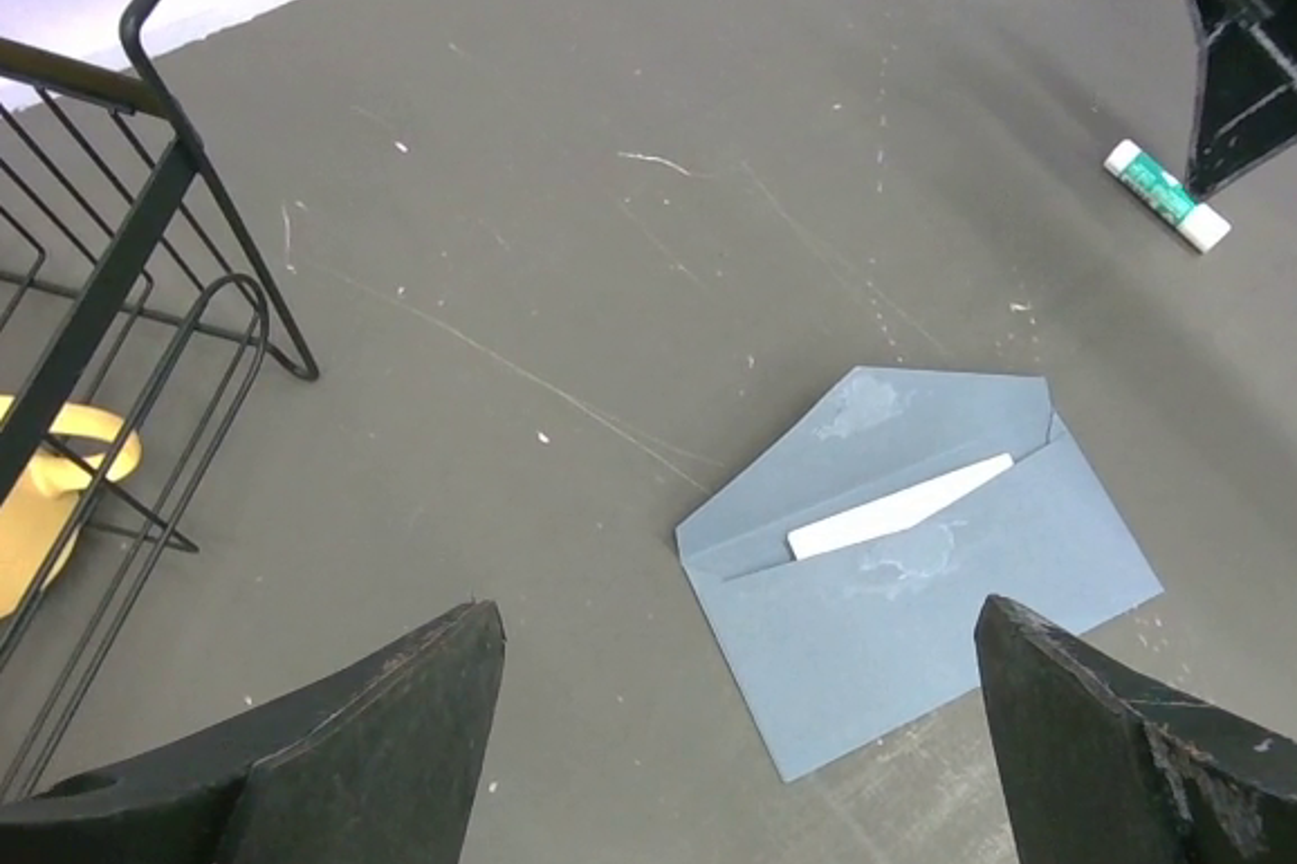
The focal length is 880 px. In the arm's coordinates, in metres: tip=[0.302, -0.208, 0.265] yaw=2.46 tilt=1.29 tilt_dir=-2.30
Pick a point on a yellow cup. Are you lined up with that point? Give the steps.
Yellow cup: at (41, 501)
Spot straight below the gripper: (656, 783)
Error right in the picture ≈ -0.241 m
Error up in the picture ≈ 0.092 m
Picture right, in the arm's axes = (cos(yaw), sin(yaw)) = (cos(2.46), sin(2.46)) = (-0.777, 0.630)
Picture up, in the arm's axes = (-sin(yaw), cos(yaw)) = (-0.630, -0.777)
Move = error right × picture right + error up × picture up = -0.241 × (-0.777, 0.630) + 0.092 × (-0.630, -0.777) = (0.129, -0.223) m
New position = tip + move = (0.302, -0.208) + (0.129, -0.223) = (0.431, -0.431) m
Length of the move = √(0.129² + (-0.223)²) = 0.258 m
Lined up (within 0.02 m)? 0.258 ≥ 0.02, so no
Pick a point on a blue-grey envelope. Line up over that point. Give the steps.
Blue-grey envelope: at (844, 642)
Spot straight below the gripper: (656, 783)
Error right in the picture ≈ 0.085 m
Error up in the picture ≈ 0.064 m
Picture right, in the arm's axes = (cos(yaw), sin(yaw)) = (cos(2.46), sin(2.46)) = (-0.777, 0.630)
Picture up, in the arm's axes = (-sin(yaw), cos(yaw)) = (-0.630, -0.777)
Move = error right × picture right + error up × picture up = 0.085 × (-0.777, 0.630) + 0.064 × (-0.630, -0.777) = (-0.106, 0.004) m
New position = tip + move = (0.302, -0.208) + (-0.106, 0.004) = (0.196, -0.204) m
Length of the move = √((-0.106)² + 0.004²) = 0.106 m
Lined up before the move (within 0.02 m)? 0.106 ≥ 0.02, so no
